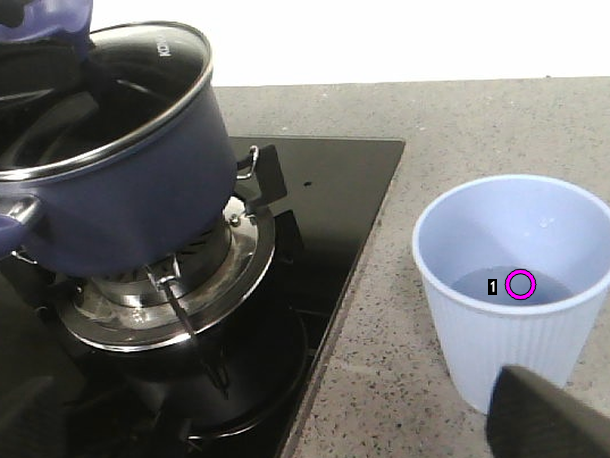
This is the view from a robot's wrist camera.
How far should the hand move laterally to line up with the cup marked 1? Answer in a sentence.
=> Taken left-right from the claw, the cup marked 1 is located 0.126 m to the right.
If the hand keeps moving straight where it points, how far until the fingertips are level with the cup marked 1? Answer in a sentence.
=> The gripper's remaining advance to be level with the cup marked 1 is 0.165 m.
